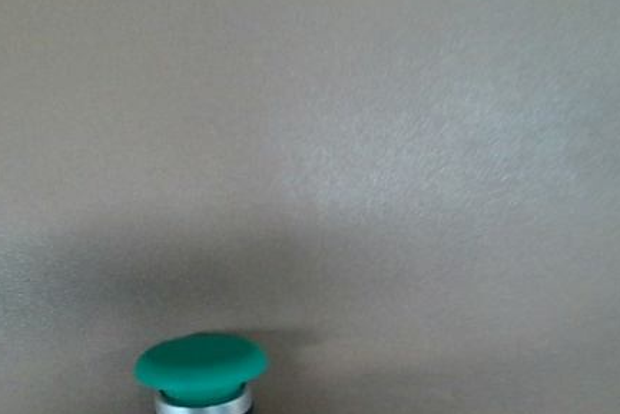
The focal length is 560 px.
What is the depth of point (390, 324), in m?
0.178
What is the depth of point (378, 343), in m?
0.179
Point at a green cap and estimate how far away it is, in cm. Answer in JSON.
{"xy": [198, 368], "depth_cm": 16.1}
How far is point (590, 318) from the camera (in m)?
0.173
